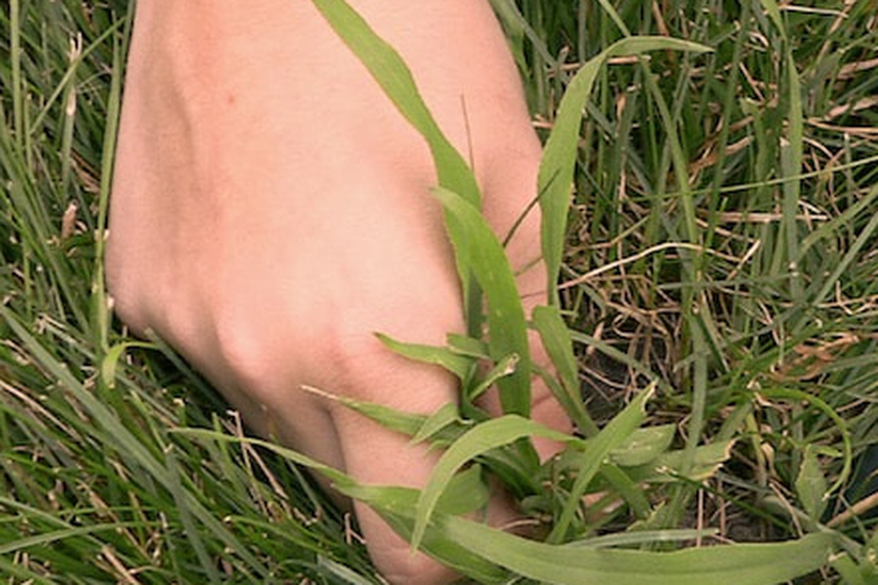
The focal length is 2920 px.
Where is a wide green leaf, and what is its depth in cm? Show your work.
Pixel: (640, 564)
Opposite edges: (433, 548), (821, 568)
Size in the image = √((821 - 433)² + (568 - 548)²) = 389 px
Actual size ≈ 7.1 cm
Distance = focal length × actual size / size in the image = 2920 × 7.1 / 389 = 53.3 cm
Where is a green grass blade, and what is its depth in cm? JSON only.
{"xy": [448, 190], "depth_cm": 53.7}
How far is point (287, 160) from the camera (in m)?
0.558
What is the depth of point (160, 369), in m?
0.580
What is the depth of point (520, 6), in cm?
60.5
